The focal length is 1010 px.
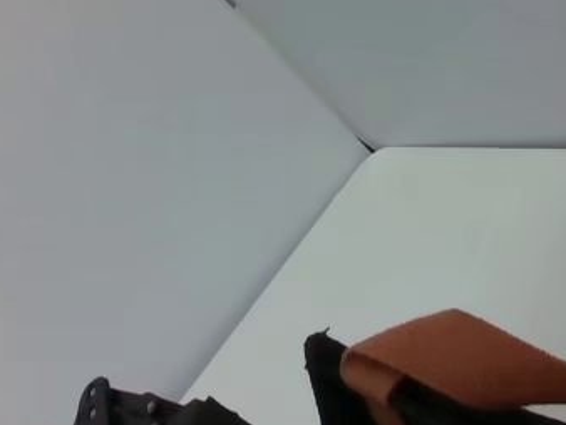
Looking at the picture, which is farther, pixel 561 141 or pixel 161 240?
pixel 161 240

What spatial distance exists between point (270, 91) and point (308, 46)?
8.0cm

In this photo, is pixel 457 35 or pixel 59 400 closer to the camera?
pixel 457 35

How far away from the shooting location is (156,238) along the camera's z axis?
0.84 meters

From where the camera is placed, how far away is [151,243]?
32.99 inches

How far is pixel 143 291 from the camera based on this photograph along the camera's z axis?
0.84 meters

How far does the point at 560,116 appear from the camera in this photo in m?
0.66

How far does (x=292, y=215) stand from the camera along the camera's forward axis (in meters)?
0.90

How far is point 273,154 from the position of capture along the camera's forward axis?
88.5cm

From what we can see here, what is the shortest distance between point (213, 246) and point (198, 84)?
13.7 centimetres

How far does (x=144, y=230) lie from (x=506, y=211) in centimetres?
30.3

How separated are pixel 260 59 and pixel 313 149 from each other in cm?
9.5

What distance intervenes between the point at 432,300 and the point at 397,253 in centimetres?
8.5

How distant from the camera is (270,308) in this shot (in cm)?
84.8

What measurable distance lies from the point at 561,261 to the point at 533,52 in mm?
129

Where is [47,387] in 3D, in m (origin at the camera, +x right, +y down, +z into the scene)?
(-0.181, 0.135, 0.806)

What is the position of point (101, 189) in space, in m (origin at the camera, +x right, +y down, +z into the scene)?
(-0.143, -0.018, 0.814)

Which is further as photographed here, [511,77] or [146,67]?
[146,67]

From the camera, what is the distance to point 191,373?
33.98 inches

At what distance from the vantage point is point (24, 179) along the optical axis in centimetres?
78.6

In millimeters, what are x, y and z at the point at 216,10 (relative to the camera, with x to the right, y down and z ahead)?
(-55, -169, 850)
